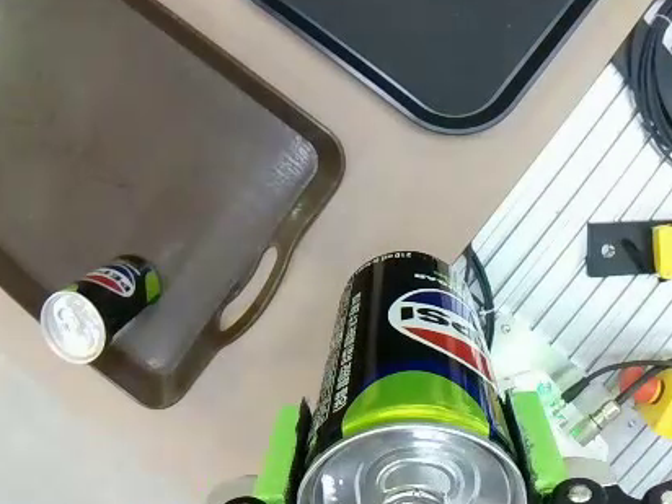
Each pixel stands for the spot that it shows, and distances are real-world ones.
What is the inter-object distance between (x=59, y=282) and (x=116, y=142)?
0.459 ft

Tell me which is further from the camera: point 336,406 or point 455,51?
point 455,51

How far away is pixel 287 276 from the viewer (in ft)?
1.59

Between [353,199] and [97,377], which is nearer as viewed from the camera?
[353,199]

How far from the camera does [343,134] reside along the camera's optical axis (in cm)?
45.8

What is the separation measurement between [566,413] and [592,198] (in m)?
0.24

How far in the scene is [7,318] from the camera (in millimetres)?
514

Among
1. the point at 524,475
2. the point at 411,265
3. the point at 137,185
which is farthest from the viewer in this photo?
the point at 137,185

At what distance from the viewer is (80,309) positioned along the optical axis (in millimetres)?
377

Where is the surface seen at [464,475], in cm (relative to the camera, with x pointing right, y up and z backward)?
(2.4, -4.4, -10.9)

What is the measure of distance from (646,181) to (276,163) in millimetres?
412

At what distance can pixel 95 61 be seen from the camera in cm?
45.8

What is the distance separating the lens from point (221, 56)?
1.455 ft

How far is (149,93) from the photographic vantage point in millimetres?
460

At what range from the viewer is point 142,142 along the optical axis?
1.538ft

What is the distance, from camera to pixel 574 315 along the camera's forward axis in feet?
2.05

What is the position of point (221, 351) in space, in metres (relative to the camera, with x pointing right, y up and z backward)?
(-0.101, -0.086, -0.505)

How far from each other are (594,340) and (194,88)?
501 mm

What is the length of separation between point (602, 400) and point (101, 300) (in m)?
0.52

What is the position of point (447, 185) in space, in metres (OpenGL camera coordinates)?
(0.088, 0.053, -0.462)

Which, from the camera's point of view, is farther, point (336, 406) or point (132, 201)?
point (132, 201)

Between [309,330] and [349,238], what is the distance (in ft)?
0.28

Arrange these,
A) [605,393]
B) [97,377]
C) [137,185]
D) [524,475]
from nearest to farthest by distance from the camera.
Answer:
[524,475], [137,185], [97,377], [605,393]
